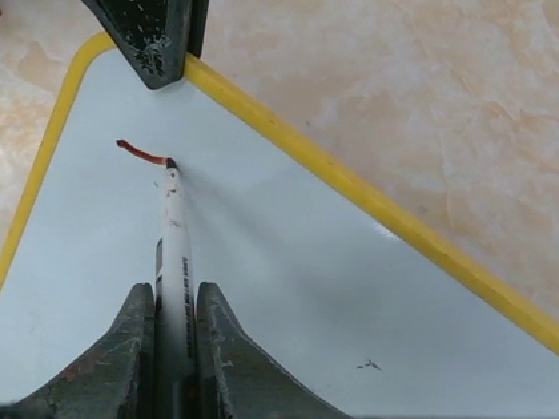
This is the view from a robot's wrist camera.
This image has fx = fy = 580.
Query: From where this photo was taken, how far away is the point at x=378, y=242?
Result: 176 mm
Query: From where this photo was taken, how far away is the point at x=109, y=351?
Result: 93 mm
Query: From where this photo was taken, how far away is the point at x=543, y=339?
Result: 173 mm
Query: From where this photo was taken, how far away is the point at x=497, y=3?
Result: 476 mm
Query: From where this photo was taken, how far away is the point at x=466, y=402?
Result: 201 mm
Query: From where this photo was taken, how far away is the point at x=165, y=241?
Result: 151 mm
